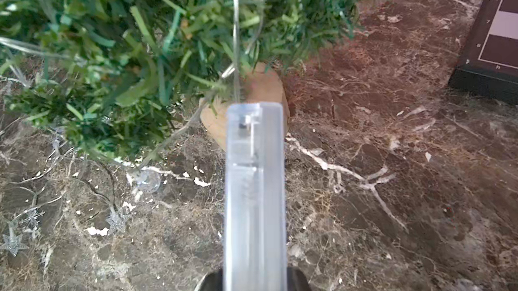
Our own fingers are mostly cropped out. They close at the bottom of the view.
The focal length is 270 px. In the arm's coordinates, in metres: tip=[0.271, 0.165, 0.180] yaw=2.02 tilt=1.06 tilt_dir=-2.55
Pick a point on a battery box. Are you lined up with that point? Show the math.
Battery box: pixel (254, 201)
Going straight down, the gripper lands at: (251, 287)
Offset right in the picture ≈ 0.007 m
Offset up in the picture ≈ 0.019 m
Picture right, in the arm's axes = (cos(yaw), sin(yaw)) = (cos(2.02), sin(2.02)) = (-0.434, 0.901)
Picture up, in the arm's axes = (-sin(yaw), cos(yaw)) = (-0.901, -0.434)
Move = offset right * picture right + offset up * picture up = 0.007 * (-0.434, 0.901) + 0.019 * (-0.901, -0.434) = (-0.020, -0.002) m
Target = tip + move = (0.271, 0.165) + (-0.020, -0.002) = (0.251, 0.163) m
Length of the move = sqrt((-0.020)^2 + (-0.002)^2) = 0.02010 m
Lined up (within 0.02 m)? 0.02010 >= 0.02, so no
